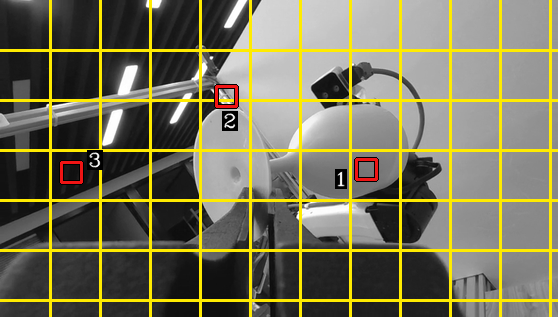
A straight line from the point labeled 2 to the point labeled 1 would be 32 in long.
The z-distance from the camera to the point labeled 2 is 38 in.
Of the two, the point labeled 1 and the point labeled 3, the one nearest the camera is the point labeled 1.
